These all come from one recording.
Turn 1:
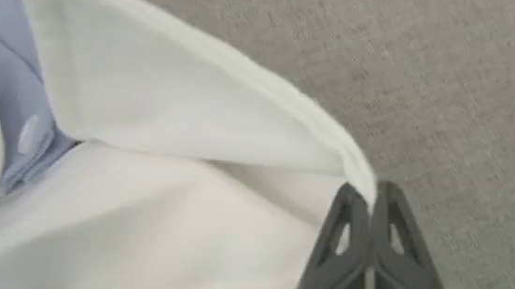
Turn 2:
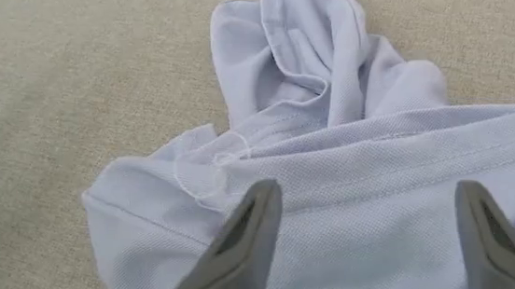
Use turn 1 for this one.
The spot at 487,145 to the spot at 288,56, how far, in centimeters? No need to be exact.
9 centimeters

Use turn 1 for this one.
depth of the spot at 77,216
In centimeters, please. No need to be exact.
16 centimeters

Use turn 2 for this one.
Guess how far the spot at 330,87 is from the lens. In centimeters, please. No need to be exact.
25 centimeters

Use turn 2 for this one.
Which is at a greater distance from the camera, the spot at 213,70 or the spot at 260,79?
the spot at 213,70

